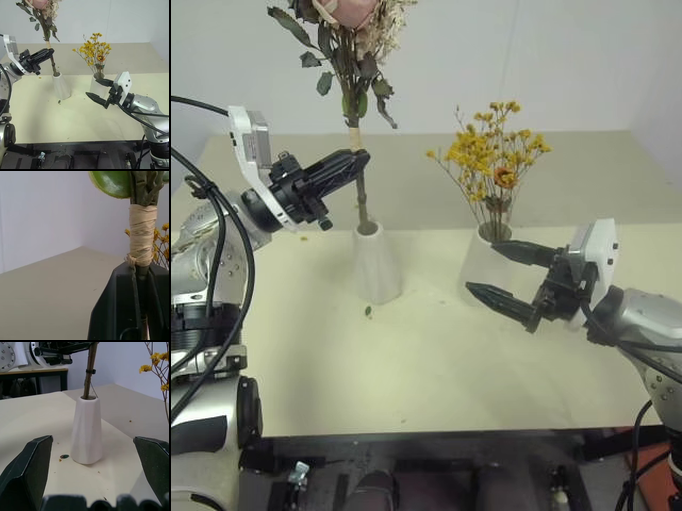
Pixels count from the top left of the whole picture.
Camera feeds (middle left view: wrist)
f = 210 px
[request] Calculate the distance from the raffia binding @ (142, 234) to pixel (113, 192). [cm] A rough figure will do. Leave out the unit.
[reply] 2
[request] In the actual world, pixel (65, 218) is how far from pixel (5, 244)? [cm] A rough figure will do. Leave out the unit.
[reply] 27
[request] Is pixel (130, 286) or is pixel (12, 262) the farther one from the camera?
[reply] pixel (12, 262)
[request] How far does the camera sit from pixel (113, 192)? [cm] A rough figure will do. Leave out the unit.
[reply] 8
[request] Need to know how much deeper pixel (65, 218) is than pixel (5, 244). [cm] A rough figure will do. Leave out the unit.
[reply] 18
